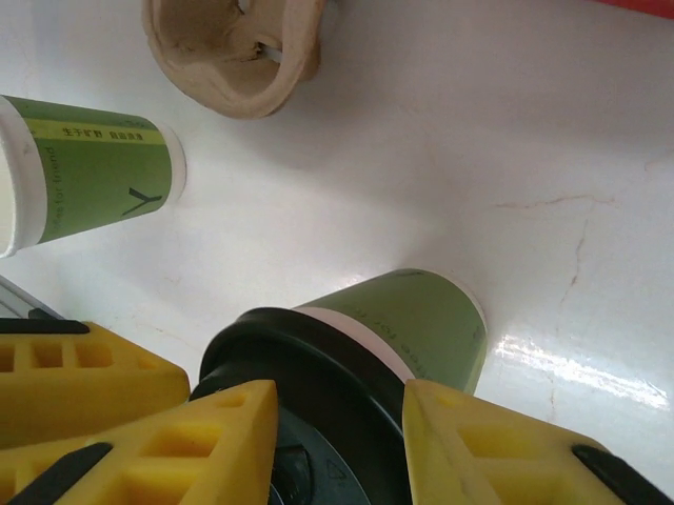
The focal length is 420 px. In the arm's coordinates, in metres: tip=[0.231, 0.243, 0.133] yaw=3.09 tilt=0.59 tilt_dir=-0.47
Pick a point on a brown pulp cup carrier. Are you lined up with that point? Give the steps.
Brown pulp cup carrier: pixel (237, 53)
Going straight down, the gripper lands at: (360, 381)
Offset right in the image ≈ -0.135 m
Offset up in the image ≈ 0.108 m
Image right, in the arm's axes = (cos(yaw), sin(yaw)) = (cos(3.09), sin(3.09)) = (-0.999, 0.052)
Image up, in the arm's axes = (-sin(yaw), cos(yaw)) = (-0.052, -0.999)
Move = offset right × image right + offset up × image up = -0.135 × (-0.999, 0.052) + 0.108 × (-0.052, -0.999) = (0.129, -0.115) m
New position = tip + move = (0.231, 0.243) + (0.129, -0.115) = (0.360, 0.128) m
Length of the move = √(0.129² + (-0.115)²) = 0.173 m
Lined up (within 0.02 m)? 0.173 ≥ 0.02, so no
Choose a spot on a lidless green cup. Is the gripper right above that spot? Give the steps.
Lidless green cup: pixel (95, 174)
Going straight down, the gripper lands at: (360, 381)
Offset right in the image ≈ -0.190 m
Offset up in the image ≈ 0.043 m
Image right, in the arm's axes = (cos(yaw), sin(yaw)) = (cos(3.09), sin(3.09)) = (-0.999, 0.052)
Image up, in the arm's axes = (-sin(yaw), cos(yaw)) = (-0.052, -0.999)
Move = offset right × image right + offset up × image up = -0.190 × (-0.999, 0.052) + 0.043 × (-0.052, -0.999) = (0.188, -0.053) m
New position = tip + move = (0.231, 0.243) + (0.188, -0.053) = (0.419, 0.190) m
Length of the move = √(0.188² + (-0.053)²) = 0.195 m
Lined up (within 0.02 m)? 0.195 ≥ 0.02, so no
